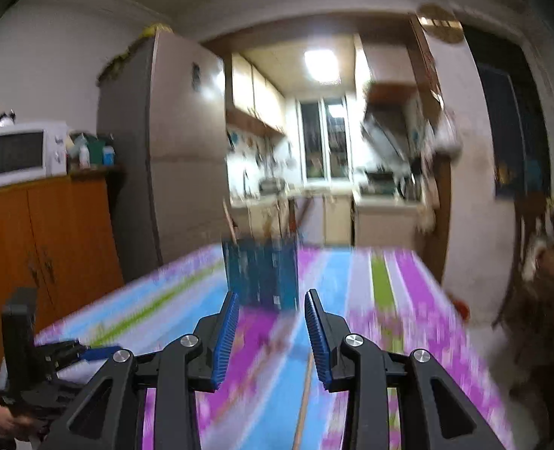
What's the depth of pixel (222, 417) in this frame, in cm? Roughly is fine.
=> Roughly 18 cm.
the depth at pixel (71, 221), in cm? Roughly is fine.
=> Around 67 cm.
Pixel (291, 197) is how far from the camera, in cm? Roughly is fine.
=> Estimated at 298 cm.
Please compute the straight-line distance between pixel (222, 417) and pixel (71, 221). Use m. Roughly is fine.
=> Around 0.95 m.
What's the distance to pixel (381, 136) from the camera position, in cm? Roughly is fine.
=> Estimated at 216 cm.
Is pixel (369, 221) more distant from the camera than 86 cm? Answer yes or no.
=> Yes.
